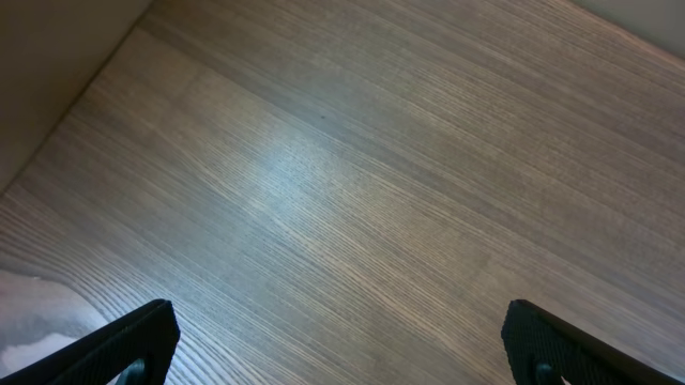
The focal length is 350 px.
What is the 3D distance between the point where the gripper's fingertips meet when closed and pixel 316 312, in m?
0.261

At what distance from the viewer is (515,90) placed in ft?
1.192

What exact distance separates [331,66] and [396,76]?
0.237 feet

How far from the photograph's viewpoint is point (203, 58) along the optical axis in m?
0.393

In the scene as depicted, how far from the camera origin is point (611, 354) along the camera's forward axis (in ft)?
0.208

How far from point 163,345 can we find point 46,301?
387 millimetres

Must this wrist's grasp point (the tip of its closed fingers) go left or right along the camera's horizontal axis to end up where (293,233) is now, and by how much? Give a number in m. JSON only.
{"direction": "left", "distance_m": 0.049}

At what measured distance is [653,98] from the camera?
0.352 meters

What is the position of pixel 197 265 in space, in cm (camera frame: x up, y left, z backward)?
(-7.4, 14.9, -35.6)

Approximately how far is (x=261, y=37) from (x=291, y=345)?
33.2 cm

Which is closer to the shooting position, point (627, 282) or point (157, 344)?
point (157, 344)

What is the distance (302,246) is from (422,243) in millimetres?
120

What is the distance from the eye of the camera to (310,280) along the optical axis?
34.6cm

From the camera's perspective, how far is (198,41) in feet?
1.302

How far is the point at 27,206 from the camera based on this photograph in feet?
1.242

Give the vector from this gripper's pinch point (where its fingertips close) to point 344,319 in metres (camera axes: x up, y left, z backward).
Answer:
(-0.089, -0.002, -0.243)

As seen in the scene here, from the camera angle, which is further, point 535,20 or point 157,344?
point 535,20

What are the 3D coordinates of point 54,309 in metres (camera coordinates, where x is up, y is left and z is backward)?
(-0.121, 0.302, -0.359)

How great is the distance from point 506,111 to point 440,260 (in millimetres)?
170

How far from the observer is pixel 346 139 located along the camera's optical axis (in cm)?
36.7

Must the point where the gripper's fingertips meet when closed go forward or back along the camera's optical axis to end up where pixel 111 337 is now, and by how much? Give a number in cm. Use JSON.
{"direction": "back", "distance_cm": 2.5}

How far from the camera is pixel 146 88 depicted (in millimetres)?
391

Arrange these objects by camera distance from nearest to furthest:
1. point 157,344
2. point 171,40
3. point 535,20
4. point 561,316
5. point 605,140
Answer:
point 157,344 → point 561,316 → point 605,140 → point 535,20 → point 171,40

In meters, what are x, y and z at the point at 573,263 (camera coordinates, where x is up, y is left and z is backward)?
(-0.067, -0.222, -0.333)

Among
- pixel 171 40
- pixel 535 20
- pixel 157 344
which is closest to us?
pixel 157 344

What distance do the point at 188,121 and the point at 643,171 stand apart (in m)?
0.474
